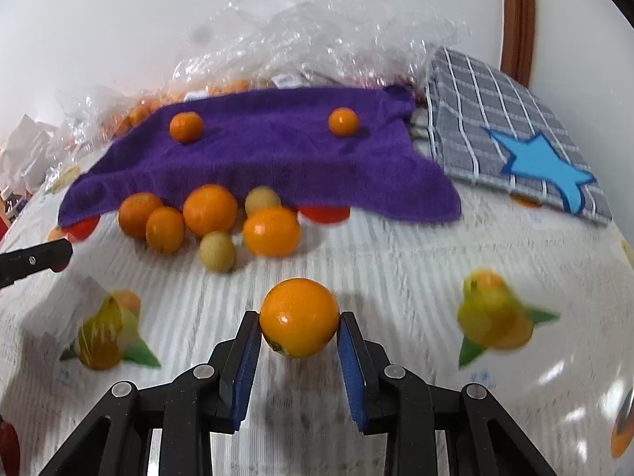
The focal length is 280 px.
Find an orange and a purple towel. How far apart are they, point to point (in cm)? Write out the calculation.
Orange: pixel (299, 313), depth ≈ 10.4 cm
Purple towel: pixel (272, 138), depth ≈ 28.8 cm
Difference in the image plane ≈ 14.9 cm
Depth difference = 28.8 − 10.4 = 18.4 cm
Distance = √(difference in the image plane² + depth difference²) = √(14.9² + 18.4²) = 23.7 cm
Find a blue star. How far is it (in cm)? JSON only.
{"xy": [524, 158], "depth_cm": 21.2}
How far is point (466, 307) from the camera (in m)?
0.140
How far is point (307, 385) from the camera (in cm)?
12.1
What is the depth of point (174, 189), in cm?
21.1
